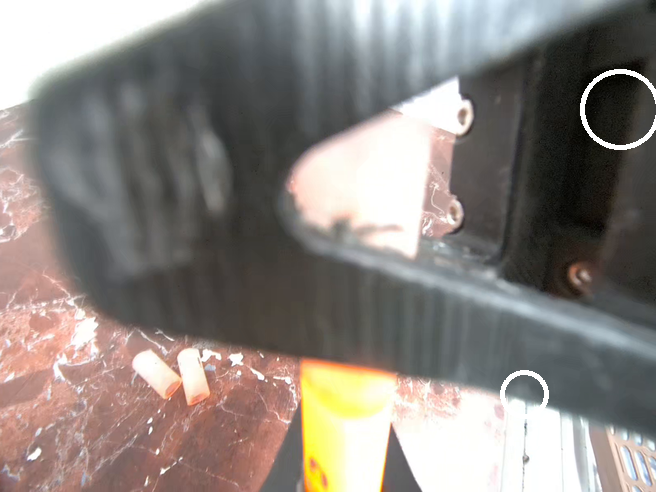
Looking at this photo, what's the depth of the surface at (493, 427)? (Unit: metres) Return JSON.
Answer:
{"answer_m": 0.219}
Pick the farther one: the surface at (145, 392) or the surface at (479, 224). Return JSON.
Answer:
{"answer": "surface at (145, 392)"}
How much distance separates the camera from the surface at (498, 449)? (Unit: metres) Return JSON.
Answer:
{"answer_m": 0.210}
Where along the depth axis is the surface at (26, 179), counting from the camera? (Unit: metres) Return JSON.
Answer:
{"answer_m": 0.332}
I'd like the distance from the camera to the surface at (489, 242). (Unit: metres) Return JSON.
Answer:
{"answer_m": 0.059}
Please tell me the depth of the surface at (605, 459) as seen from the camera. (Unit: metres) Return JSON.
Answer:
{"answer_m": 0.207}
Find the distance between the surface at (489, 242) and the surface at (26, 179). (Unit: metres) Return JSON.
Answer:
{"answer_m": 0.470}
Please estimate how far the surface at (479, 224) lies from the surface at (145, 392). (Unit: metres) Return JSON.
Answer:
{"answer_m": 0.253}
